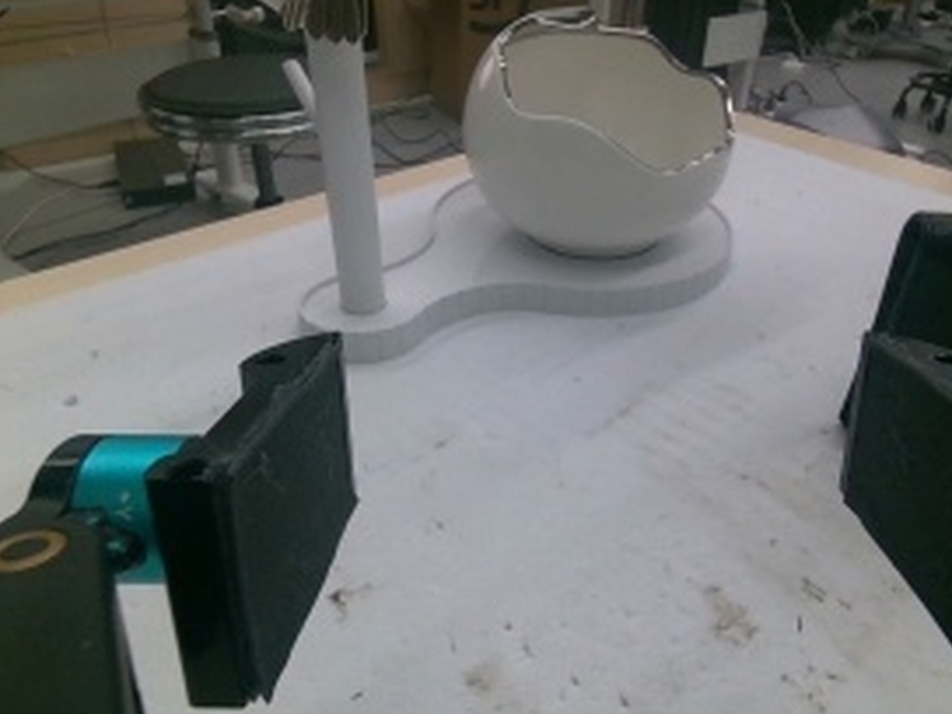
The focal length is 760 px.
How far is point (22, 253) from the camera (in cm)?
175.4
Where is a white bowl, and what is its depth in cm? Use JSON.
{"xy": [621, 169], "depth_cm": 33.2}
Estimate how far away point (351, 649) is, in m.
0.213
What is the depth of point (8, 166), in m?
2.142
